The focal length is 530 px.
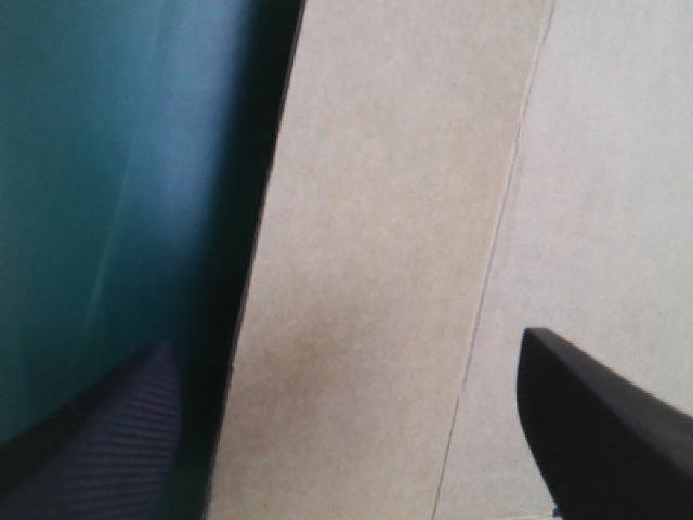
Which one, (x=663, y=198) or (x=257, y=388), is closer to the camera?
(x=257, y=388)

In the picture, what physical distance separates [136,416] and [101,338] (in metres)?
0.06

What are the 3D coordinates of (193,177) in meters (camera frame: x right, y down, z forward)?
(-0.042, -0.016, 0.151)

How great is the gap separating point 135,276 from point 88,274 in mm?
12

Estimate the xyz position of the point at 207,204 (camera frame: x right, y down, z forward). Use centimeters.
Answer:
(-3.9, -0.8, 15.3)

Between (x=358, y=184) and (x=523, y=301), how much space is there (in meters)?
0.09

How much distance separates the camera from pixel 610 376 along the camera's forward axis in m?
0.09

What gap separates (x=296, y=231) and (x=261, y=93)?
0.05 m

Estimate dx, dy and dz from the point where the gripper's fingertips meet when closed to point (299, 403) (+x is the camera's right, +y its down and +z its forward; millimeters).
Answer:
(-13, 14, 24)

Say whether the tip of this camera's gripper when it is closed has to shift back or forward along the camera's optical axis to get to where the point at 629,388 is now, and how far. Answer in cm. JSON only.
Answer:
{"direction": "back", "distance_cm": 3.0}

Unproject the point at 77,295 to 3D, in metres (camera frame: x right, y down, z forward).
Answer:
(-0.070, 0.016, 0.143)

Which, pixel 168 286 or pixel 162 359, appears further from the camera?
pixel 168 286

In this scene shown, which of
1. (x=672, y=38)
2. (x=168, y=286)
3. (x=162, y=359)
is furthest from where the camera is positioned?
(x=672, y=38)

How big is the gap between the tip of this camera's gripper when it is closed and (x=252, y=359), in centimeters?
2.8

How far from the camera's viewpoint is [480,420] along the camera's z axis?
0.20 metres

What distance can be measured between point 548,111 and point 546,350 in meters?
0.12

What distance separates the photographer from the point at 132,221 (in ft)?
0.48

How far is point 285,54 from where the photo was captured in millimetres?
158

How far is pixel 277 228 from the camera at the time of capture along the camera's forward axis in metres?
0.13

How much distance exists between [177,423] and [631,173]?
0.19 metres

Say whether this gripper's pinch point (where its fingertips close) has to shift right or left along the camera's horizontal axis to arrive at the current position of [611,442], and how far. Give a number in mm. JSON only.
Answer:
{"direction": "right", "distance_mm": 40}

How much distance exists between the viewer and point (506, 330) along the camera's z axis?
20.0 cm

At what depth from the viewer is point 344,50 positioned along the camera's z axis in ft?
0.44

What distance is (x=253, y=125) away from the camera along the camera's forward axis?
0.16m

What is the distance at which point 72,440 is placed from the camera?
78 millimetres

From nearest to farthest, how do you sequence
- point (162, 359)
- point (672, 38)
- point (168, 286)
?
point (162, 359), point (168, 286), point (672, 38)

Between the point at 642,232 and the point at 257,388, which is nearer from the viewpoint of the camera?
the point at 257,388
